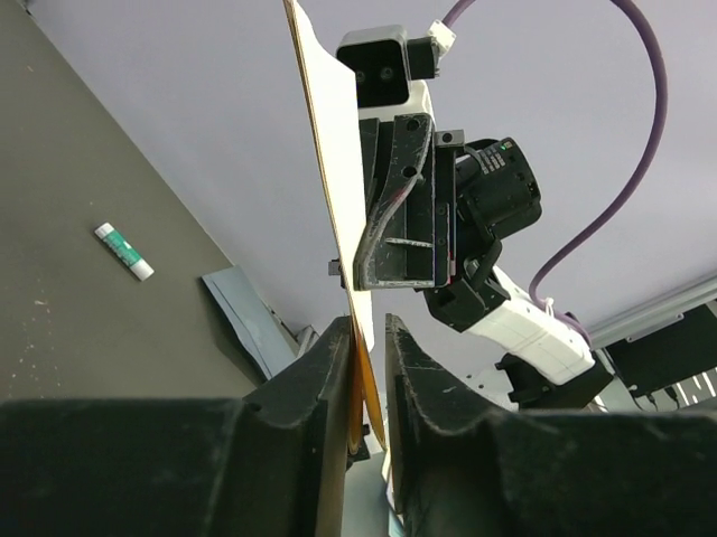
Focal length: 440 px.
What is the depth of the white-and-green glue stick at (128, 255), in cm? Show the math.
Actual size ~ 8.2 cm
Edges: (100, 226), (148, 276)
Size in pixels = sqrt((148 - 100)**2 + (276 - 226)**2) = 69 px
Distance = focal length * actual size / size in pixels = 440 * 8.2 / 69 = 52.3 cm
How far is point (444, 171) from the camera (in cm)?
27.2
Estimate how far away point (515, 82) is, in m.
0.68
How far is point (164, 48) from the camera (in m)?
0.69
